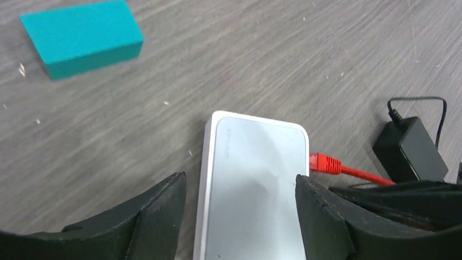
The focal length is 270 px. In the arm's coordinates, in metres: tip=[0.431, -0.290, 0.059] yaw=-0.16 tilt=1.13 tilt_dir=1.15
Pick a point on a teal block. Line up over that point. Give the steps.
Teal block: pixel (85, 36)
Spot straight below the gripper: (234, 179)
Error right in the picture ≈ -0.082 m
Error up in the picture ≈ 0.071 m
Picture right, in the arm's axes = (cos(yaw), sin(yaw)) = (cos(-0.16), sin(-0.16)) = (0.987, -0.159)
Picture up, in the arm's axes = (-sin(yaw), cos(yaw)) = (0.159, 0.987)
Move = error right × picture right + error up × picture up = -0.082 × (0.987, -0.159) + 0.071 × (0.159, 0.987) = (-0.070, 0.083) m
Target = tip + move = (0.431, -0.290) + (-0.070, 0.083) = (0.361, -0.207) m
Length of the move = √((-0.070)² + 0.083²) = 0.109 m
Lined up before moving (within 0.02 m)? 0.109 ≥ 0.02, so no
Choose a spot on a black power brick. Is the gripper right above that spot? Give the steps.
Black power brick: pixel (405, 148)
Spot straight below the gripper: (234, 179)
Error right in the picture ≈ 0.178 m
Error up in the picture ≈ 0.034 m
Picture right, in the arm's axes = (cos(yaw), sin(yaw)) = (cos(-0.16), sin(-0.16)) = (0.987, -0.159)
Picture up, in the arm's axes = (-sin(yaw), cos(yaw)) = (0.159, 0.987)
Move = error right × picture right + error up × picture up = 0.178 × (0.987, -0.159) + 0.034 × (0.159, 0.987) = (0.181, 0.005) m
Target = tip + move = (0.431, -0.290) + (0.181, 0.005) = (0.612, -0.285) m
Length of the move = √(0.181² + 0.005²) = 0.181 m
Lined up (within 0.02 m)? 0.181 ≥ 0.02, so no
